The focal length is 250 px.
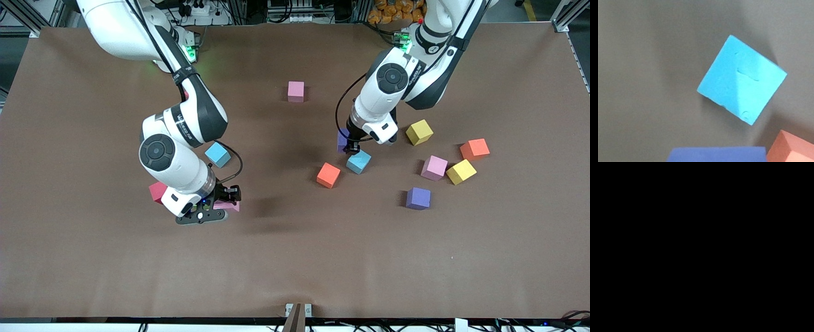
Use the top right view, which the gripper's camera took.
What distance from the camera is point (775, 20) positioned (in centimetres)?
27.0

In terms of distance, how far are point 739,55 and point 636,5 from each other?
0.133m

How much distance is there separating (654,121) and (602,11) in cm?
13.1

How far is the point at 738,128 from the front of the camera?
294 millimetres

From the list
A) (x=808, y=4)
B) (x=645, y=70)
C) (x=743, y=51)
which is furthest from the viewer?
(x=645, y=70)

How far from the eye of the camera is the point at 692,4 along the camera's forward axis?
27.9cm

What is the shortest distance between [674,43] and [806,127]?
7.07 inches

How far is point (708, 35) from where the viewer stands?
28.2 centimetres

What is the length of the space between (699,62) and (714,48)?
23mm

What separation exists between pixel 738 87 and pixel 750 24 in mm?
83

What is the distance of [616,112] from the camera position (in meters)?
0.310

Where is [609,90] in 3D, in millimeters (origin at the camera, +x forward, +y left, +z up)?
(306, 111, -11)

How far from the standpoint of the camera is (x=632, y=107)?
306 millimetres

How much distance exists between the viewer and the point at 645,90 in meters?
0.301

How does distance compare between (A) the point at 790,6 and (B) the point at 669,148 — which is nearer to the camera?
(A) the point at 790,6

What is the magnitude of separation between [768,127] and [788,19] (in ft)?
0.404

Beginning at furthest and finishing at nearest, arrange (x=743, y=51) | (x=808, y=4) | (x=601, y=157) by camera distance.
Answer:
(x=601, y=157), (x=808, y=4), (x=743, y=51)

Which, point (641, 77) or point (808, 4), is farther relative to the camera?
point (641, 77)

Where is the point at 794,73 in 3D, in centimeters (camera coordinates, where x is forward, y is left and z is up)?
(27.6, -9.8, 0.8)

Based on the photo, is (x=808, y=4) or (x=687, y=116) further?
(x=687, y=116)

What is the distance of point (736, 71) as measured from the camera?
22.5 centimetres

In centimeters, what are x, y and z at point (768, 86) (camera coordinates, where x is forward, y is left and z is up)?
(22.3, -5.6, -0.5)

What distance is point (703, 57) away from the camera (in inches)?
11.27
